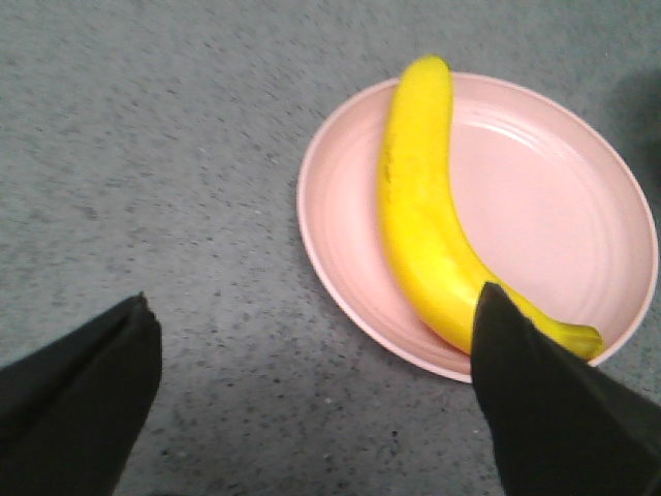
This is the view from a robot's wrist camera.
From the viewpoint of this shot, is the surface at column 32, row 287 under 600 millimetres away? Return JSON.
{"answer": true}
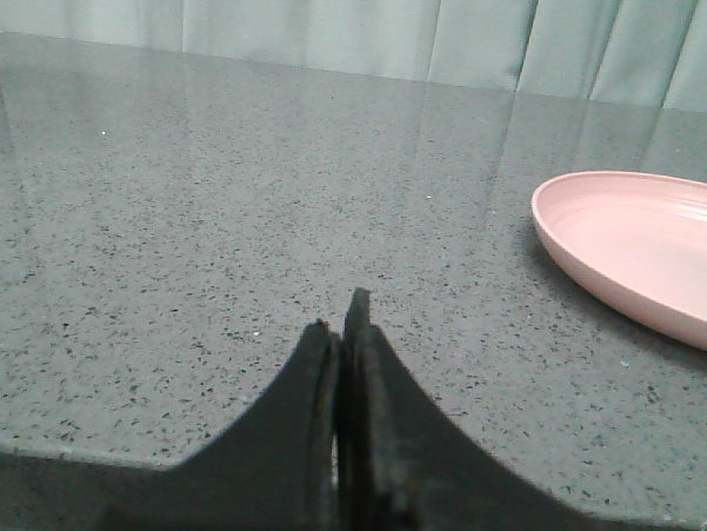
From the viewpoint of this shot, is the surface at column 566, row 480 under 300 millimetres away? Return JSON.
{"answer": true}
